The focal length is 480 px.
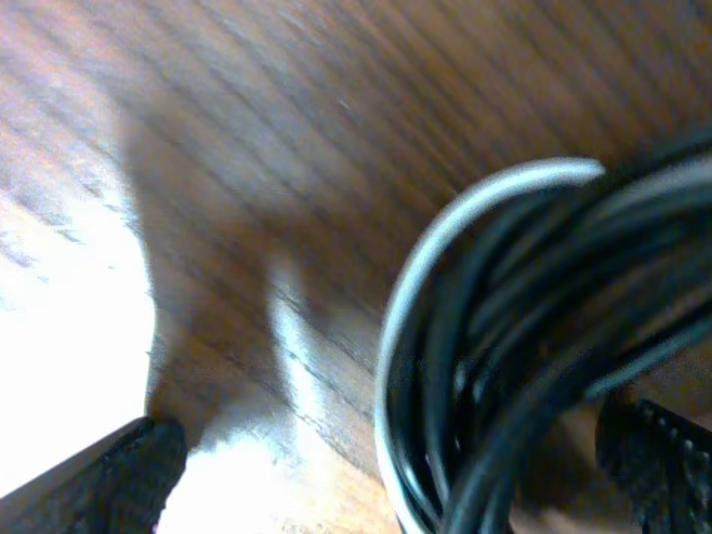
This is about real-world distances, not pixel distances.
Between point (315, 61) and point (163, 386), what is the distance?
6.7 centimetres

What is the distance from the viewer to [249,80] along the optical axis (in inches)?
2.93

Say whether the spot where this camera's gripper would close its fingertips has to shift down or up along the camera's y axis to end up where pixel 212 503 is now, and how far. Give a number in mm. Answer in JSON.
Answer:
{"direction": "down", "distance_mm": 18}

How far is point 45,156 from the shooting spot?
0.080 meters

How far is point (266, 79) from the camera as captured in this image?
0.074 m

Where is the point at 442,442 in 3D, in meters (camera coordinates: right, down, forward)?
(0.017, 0.034, 0.092)

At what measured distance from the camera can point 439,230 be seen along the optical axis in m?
0.082

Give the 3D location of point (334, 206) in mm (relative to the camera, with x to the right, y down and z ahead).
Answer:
(-3, -10, 81)

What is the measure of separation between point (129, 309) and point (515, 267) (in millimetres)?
70

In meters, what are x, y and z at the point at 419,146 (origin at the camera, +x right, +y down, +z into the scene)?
(0.010, -0.019, 0.077)

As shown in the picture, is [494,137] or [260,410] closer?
[494,137]

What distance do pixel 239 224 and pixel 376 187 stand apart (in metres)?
0.024

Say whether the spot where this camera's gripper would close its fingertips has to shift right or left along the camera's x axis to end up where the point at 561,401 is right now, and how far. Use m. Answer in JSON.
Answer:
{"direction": "right", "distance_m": 0.033}

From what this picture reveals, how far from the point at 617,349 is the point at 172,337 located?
8.2cm

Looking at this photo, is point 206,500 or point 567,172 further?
point 206,500

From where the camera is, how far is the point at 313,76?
7.4 cm

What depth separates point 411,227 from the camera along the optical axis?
82mm

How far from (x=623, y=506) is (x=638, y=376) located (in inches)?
0.94

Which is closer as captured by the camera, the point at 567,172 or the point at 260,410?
the point at 567,172

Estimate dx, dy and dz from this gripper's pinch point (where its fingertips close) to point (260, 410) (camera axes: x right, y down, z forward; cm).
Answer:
(-2.4, -0.5, 0.2)

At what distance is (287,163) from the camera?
0.079 meters

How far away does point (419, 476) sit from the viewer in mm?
96

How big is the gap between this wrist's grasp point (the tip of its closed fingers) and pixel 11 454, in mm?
78

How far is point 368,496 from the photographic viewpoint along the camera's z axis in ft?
0.345

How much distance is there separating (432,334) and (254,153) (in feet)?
0.144
